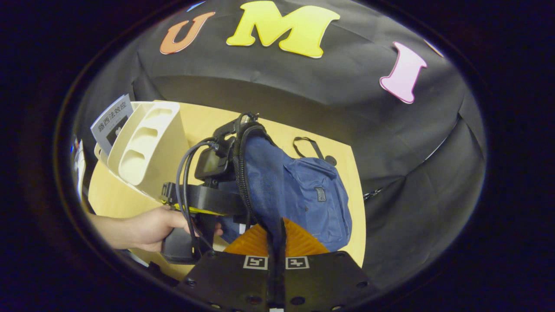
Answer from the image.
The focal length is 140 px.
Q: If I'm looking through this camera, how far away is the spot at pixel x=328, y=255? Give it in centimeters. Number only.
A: 6.5
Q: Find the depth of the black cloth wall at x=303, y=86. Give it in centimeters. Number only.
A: 37.0
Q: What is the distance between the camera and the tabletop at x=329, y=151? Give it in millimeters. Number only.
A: 490
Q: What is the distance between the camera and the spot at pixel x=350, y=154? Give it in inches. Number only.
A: 20.3
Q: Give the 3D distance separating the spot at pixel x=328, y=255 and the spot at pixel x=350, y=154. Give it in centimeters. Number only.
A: 52.7
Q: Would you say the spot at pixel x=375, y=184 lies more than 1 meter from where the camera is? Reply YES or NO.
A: NO
